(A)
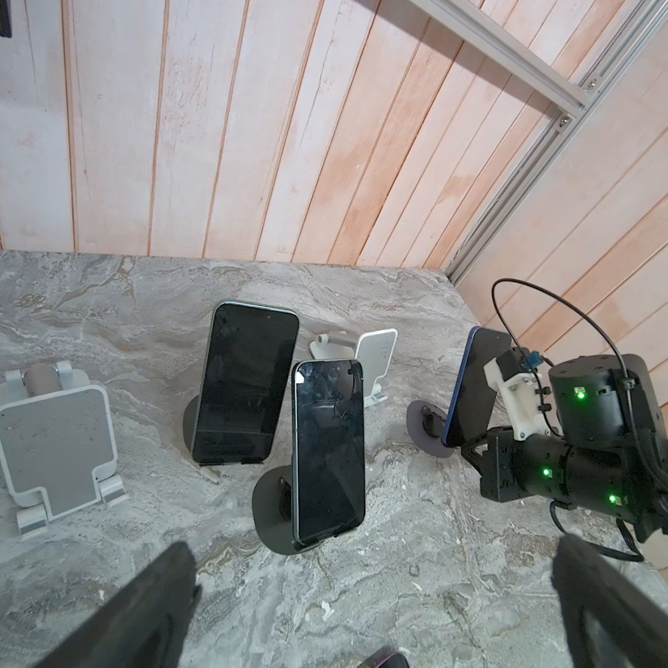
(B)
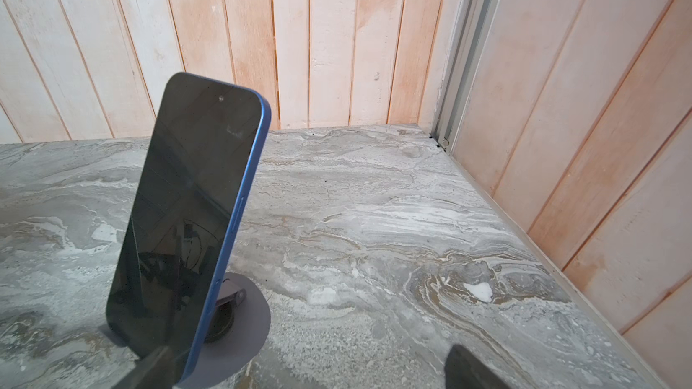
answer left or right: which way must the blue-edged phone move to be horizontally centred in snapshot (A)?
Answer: left
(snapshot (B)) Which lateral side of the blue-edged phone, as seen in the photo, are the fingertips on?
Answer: right
